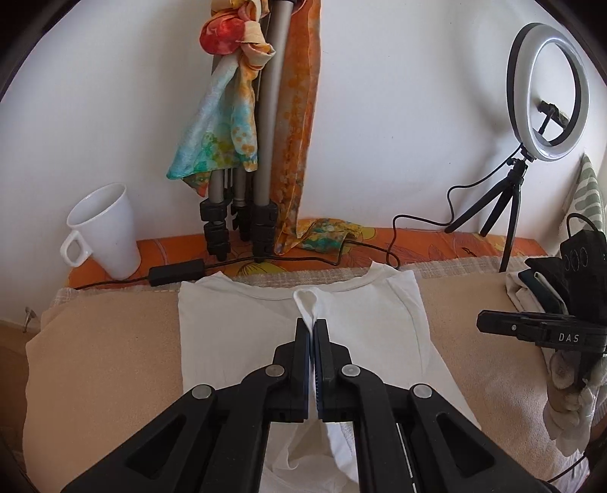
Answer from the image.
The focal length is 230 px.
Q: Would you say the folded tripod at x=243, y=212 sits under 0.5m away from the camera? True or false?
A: True.
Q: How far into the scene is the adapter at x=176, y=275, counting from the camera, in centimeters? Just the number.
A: 22.5
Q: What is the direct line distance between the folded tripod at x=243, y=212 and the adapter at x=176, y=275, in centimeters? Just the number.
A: 10.0
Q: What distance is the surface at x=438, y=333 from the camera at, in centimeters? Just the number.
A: 21.2
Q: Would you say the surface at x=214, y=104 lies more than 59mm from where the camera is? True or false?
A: True.
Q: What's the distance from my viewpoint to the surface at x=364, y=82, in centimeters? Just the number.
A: 18.9
